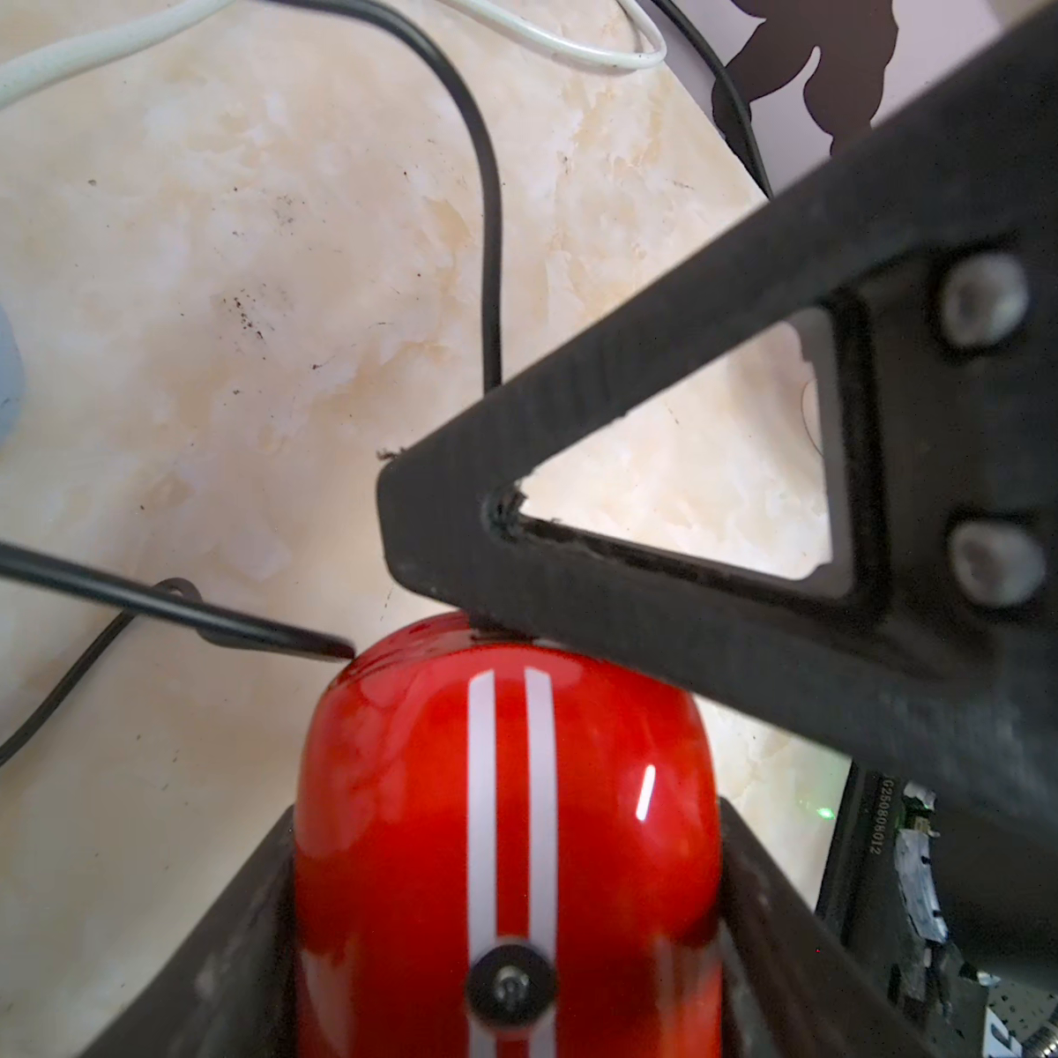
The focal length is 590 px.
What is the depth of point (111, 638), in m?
0.138
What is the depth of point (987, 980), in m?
0.221
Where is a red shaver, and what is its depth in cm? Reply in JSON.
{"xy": [505, 804], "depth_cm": 6.5}
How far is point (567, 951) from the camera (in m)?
0.063
